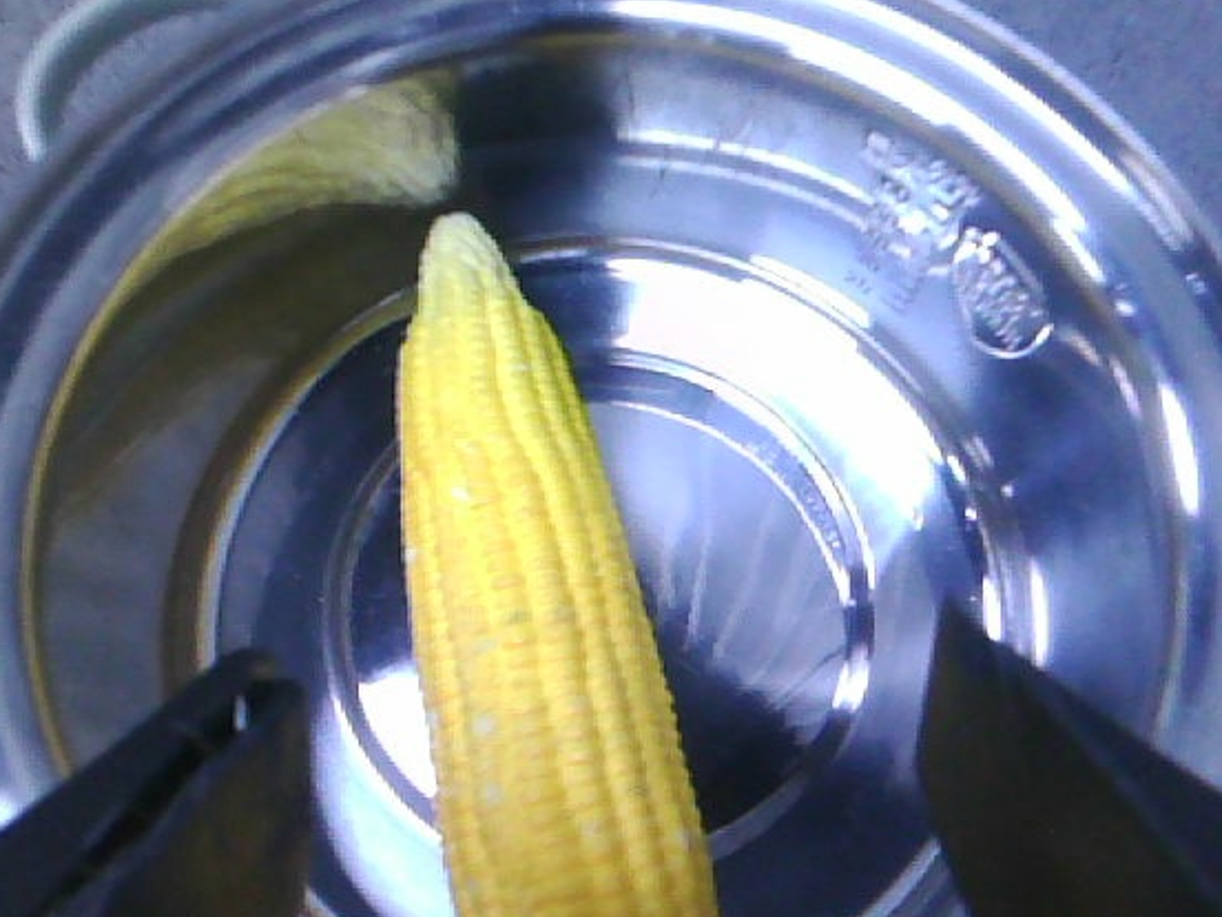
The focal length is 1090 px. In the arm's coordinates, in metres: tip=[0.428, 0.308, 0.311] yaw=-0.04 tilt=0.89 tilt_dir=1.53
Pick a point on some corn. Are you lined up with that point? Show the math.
Corn: pixel (565, 807)
Going straight down, the gripper lands at: (617, 861)
Offset right in the picture ≈ -0.009 m
Offset up in the picture ≈ 0.009 m
Picture right, in the arm's axes = (cos(yaw), sin(yaw)) = (cos(-0.04), sin(-0.04)) = (0.999, -0.040)
Picture up, in the arm's axes = (-sin(yaw), cos(yaw)) = (0.040, 0.999)
Move = offset right · picture right + offset up · picture up = -0.009 · (0.999, -0.040) + 0.009 · (0.040, 0.999) = (-0.009, 0.009) m
Target = tip + move = (0.428, 0.308) + (-0.009, 0.009) = (0.419, 0.317) m
Length of the move = √((-0.009)² + 0.009²) = 0.013 m
Lined up (within 0.02 m)? 0.013 < 0.02, so yes
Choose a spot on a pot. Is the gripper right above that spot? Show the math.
Pot: pixel (915, 346)
Going straight down, the gripper lands at: (617, 861)
Offset right in the picture ≈ 0.073 m
Offset up in the picture ≈ 0.114 m
Picture right, in the arm's axes = (cos(yaw), sin(yaw)) = (cos(-0.04), sin(-0.04)) = (0.999, -0.040)
Picture up, in the arm's axes = (-sin(yaw), cos(yaw)) = (0.040, 0.999)
Move = offset right · picture right + offset up · picture up = 0.073 · (0.999, -0.040) + 0.114 · (0.040, 0.999) = (0.077, 0.111) m
Target = tip + move = (0.428, 0.308) + (0.077, 0.111) = (0.505, 0.419) m
Length of the move = √(0.077² + 0.111²) = 0.135 m
Lined up (within 0.02 m)? 0.135 ≥ 0.02, so no
